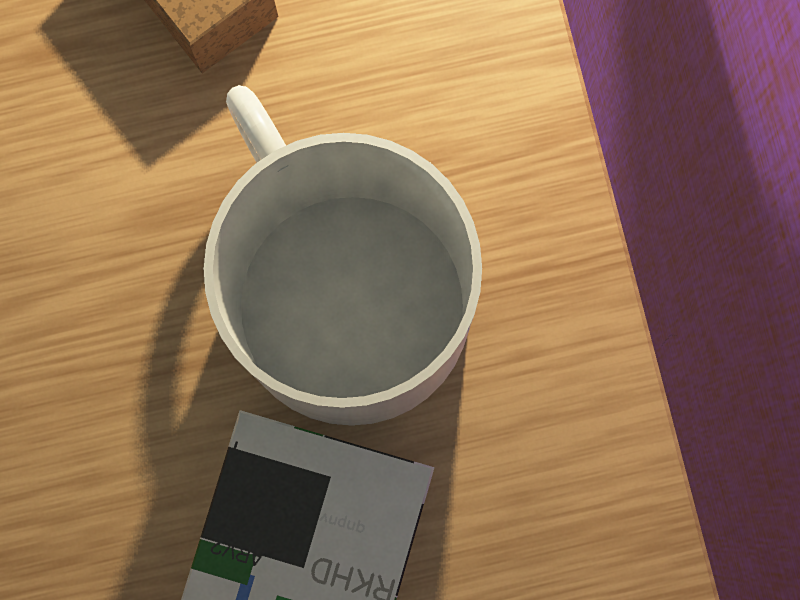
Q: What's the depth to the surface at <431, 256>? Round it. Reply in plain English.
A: Along the camera's viewing axis, the surface at <431, 256> is 58 cm out.
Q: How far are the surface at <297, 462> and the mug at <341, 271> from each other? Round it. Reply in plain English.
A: The direct distance between the surface at <297, 462> and the mug at <341, 271> works out to 8 cm.
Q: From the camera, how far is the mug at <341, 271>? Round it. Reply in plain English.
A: Along the camera's viewing axis, the mug at <341, 271> is 58 cm out.
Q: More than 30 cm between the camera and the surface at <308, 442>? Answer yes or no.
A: yes
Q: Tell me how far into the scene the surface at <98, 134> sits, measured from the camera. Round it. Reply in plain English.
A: In this image, the depth of the surface at <98, 134> is roughly 59 cm.
